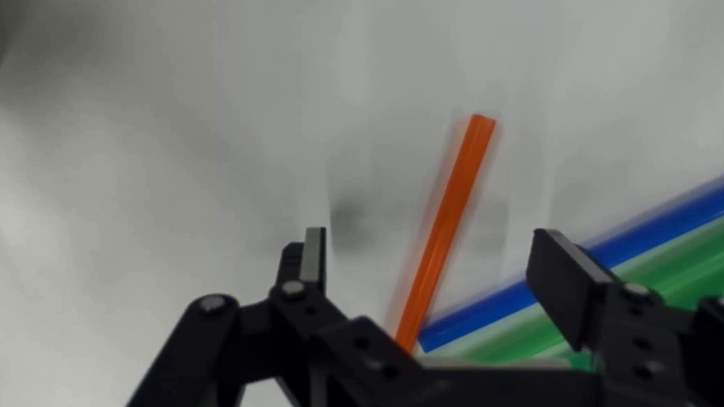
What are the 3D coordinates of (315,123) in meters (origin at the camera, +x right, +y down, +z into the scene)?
(-0.015, -0.026, 0.154)

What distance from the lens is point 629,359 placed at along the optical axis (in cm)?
9.0

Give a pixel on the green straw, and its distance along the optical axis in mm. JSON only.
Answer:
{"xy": [720, 244], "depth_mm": 180}

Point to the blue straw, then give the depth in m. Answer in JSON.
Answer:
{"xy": [698, 211], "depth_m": 0.174}

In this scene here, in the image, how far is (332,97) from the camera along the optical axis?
15.1 cm

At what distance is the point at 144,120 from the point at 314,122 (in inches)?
2.15

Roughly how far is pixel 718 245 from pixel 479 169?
0.306ft

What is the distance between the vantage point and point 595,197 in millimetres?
171

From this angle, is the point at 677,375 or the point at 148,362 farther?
the point at 148,362

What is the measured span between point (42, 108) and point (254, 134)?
67 millimetres

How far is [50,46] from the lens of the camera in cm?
13.9

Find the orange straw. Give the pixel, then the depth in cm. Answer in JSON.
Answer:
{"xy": [454, 204], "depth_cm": 16.6}

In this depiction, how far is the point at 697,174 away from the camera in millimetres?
170

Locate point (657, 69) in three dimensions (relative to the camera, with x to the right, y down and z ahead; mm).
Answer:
(92, -42, 155)

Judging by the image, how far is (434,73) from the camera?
0.150 metres

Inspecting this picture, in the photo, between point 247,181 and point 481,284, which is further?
point 481,284

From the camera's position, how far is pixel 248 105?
0.492ft

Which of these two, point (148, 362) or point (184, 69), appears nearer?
point (184, 69)

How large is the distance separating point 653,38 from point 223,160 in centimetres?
14.0

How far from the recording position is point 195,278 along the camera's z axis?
17.4cm
